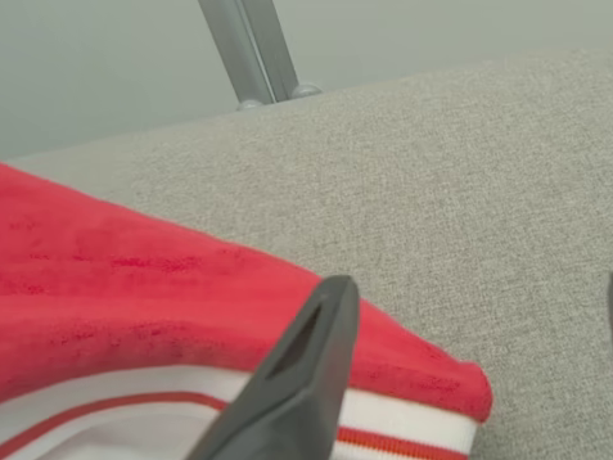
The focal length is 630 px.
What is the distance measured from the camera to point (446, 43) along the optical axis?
708 mm

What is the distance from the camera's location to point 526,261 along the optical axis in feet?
0.740

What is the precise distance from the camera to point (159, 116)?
2.482 ft

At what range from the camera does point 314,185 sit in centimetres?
30.5

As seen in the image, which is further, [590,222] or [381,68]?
[381,68]

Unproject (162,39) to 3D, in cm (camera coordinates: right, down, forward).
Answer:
(-14.4, -19.8, 70.9)

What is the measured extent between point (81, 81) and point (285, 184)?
19.49 inches

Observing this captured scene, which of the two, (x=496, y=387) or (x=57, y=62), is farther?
(x=57, y=62)

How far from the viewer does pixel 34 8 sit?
0.693 meters

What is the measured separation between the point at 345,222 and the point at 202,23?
49.0cm

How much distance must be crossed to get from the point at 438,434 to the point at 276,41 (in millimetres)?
620

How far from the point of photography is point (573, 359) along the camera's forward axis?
18.6cm

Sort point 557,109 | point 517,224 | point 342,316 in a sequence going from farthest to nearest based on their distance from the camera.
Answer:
1. point 557,109
2. point 517,224
3. point 342,316

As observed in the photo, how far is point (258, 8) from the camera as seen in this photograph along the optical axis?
69.2cm

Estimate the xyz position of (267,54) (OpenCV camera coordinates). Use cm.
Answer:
(-3.9, -19.1, 72.1)

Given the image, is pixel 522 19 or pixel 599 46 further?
pixel 522 19

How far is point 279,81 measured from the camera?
0.741 metres

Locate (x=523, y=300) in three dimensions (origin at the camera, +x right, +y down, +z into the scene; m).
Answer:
(0.075, 0.025, 0.211)

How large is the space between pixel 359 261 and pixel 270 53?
51.6cm

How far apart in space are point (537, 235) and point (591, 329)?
0.053 m

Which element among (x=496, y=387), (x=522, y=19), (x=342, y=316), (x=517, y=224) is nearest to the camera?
(x=342, y=316)

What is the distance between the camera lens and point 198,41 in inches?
27.97

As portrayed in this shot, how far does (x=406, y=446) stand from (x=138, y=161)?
0.899ft
